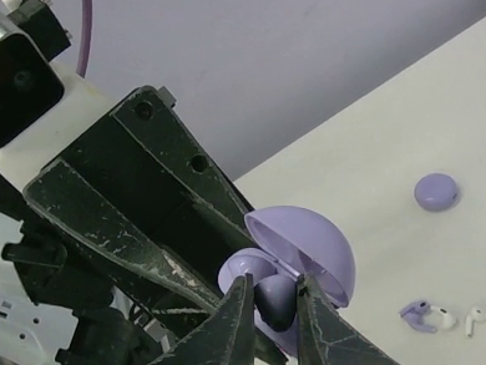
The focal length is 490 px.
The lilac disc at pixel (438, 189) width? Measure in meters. It's about 0.050 meters across.
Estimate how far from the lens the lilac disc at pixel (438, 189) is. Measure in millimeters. 573 millimeters.
